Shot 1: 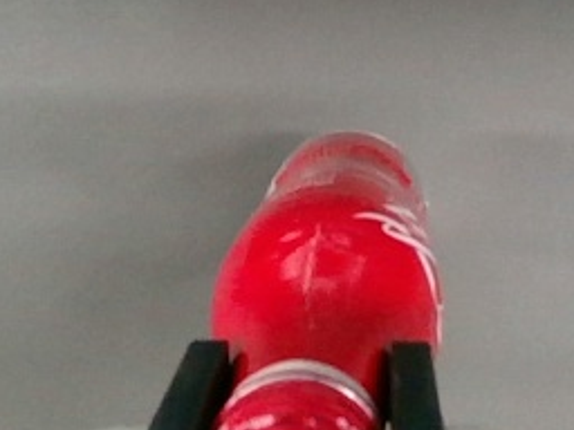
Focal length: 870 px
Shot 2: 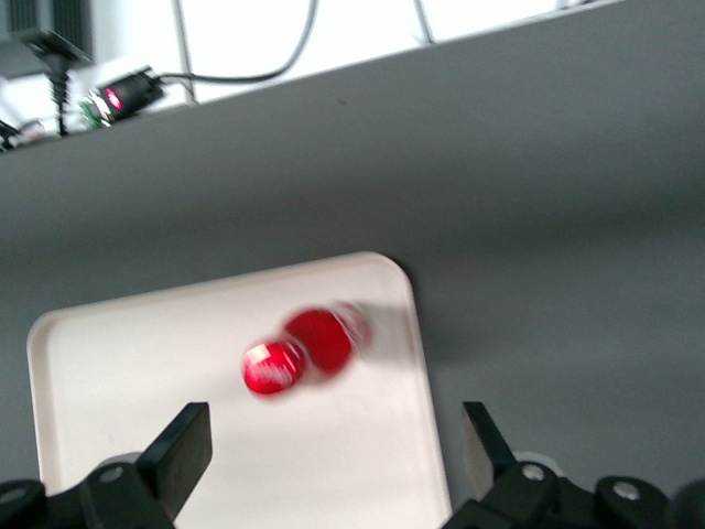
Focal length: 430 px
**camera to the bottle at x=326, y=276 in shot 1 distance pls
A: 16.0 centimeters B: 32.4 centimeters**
A

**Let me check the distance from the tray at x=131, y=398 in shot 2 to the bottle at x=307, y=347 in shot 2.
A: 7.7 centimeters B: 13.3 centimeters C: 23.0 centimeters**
C

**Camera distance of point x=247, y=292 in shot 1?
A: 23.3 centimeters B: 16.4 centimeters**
B

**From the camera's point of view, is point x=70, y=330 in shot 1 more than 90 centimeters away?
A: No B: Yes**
A

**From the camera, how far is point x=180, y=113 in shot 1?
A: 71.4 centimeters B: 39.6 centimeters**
B

